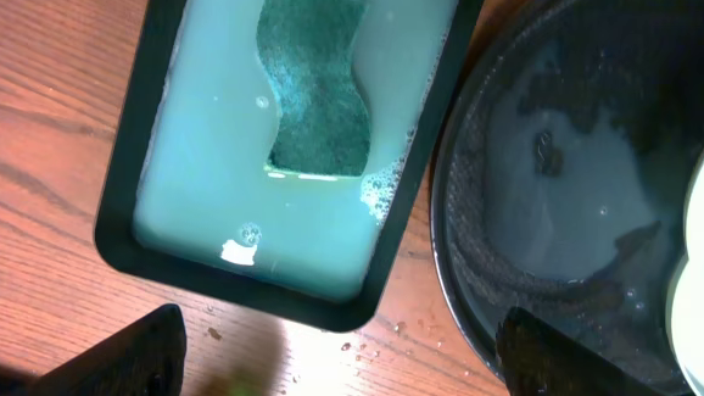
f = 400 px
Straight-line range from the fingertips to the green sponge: 20.1 cm.
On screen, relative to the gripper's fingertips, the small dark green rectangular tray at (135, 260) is higher.
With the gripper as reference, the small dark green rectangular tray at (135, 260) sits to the left.
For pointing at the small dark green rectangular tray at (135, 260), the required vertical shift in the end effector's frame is down.
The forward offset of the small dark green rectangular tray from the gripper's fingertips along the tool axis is 14.4 cm.
